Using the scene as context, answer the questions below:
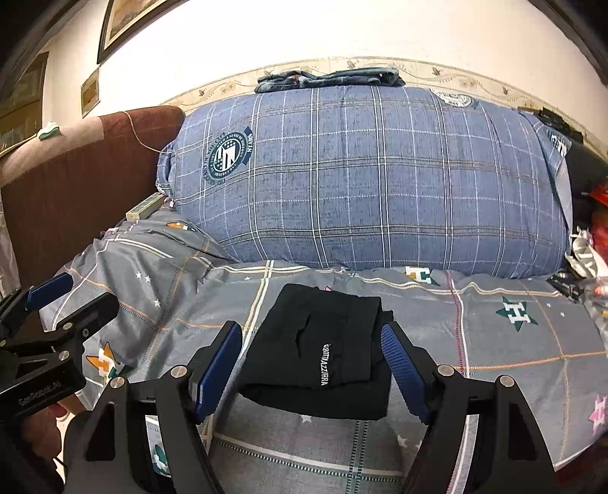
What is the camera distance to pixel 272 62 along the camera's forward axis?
23.80 inches

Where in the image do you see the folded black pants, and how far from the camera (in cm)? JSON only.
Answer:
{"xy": [323, 353], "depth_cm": 28.2}

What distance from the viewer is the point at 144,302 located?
386 millimetres

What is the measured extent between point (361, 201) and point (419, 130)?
9.04 inches

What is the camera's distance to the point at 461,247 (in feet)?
1.55

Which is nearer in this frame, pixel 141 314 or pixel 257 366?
pixel 257 366

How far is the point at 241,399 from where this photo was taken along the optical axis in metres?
0.27

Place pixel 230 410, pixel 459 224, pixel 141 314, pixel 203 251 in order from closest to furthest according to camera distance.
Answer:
pixel 230 410 → pixel 141 314 → pixel 459 224 → pixel 203 251

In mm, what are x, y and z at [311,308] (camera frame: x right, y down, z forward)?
(2, 70, 344)

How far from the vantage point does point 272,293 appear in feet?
1.56

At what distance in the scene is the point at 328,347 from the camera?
28.8 cm

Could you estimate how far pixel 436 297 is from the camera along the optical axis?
404 millimetres

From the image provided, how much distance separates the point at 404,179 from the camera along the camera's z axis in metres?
0.47

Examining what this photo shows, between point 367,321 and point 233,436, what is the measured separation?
0.791 feet

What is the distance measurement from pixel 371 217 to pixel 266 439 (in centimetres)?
46.6

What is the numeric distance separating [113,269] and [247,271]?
13.16 inches

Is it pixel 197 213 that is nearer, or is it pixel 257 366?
pixel 257 366

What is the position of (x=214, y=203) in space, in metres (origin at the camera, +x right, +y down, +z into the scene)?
(-0.255, -0.156, 0.577)
